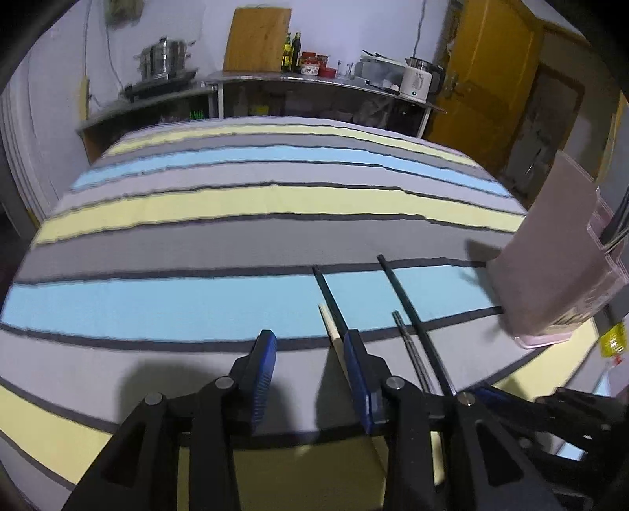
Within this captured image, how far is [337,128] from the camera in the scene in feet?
1.172

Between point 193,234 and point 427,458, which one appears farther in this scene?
point 193,234

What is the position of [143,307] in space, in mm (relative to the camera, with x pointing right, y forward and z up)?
(-105, 124, -20)

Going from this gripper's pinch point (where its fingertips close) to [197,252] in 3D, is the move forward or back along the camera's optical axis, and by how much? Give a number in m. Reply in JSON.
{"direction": "forward", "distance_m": 0.026}

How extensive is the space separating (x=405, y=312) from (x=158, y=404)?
0.143 metres

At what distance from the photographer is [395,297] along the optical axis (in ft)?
0.505

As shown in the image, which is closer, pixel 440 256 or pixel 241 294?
pixel 241 294

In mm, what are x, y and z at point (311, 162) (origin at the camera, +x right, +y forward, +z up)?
(0, 255, 128)

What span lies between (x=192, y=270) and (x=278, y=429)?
111mm

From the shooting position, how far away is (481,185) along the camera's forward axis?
328 millimetres

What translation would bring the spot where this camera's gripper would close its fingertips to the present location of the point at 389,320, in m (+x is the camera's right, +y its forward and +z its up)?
(0.049, 0.012, 0.006)

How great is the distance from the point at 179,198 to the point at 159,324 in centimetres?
12.6

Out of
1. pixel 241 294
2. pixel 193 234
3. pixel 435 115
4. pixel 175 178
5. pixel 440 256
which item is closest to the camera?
pixel 241 294

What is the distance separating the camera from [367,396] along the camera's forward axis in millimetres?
73

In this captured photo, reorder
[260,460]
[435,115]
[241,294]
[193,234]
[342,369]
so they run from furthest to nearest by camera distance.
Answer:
[435,115]
[193,234]
[241,294]
[342,369]
[260,460]

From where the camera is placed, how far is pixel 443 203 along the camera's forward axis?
24.8 centimetres

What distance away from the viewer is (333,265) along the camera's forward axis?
0.164m

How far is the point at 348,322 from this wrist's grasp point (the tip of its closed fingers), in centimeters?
2.5

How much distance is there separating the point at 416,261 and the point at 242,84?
131.7 cm

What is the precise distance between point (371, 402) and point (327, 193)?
0.188m

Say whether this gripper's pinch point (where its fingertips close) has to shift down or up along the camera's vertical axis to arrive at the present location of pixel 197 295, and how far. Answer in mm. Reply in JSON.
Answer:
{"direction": "up", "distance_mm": 22}

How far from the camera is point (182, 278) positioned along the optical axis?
0.141 metres

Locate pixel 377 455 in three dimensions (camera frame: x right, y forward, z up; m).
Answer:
(0.033, 0.093, -0.091)

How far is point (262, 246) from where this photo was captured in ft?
0.548

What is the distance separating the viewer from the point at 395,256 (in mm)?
177

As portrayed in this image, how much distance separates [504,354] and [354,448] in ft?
0.439
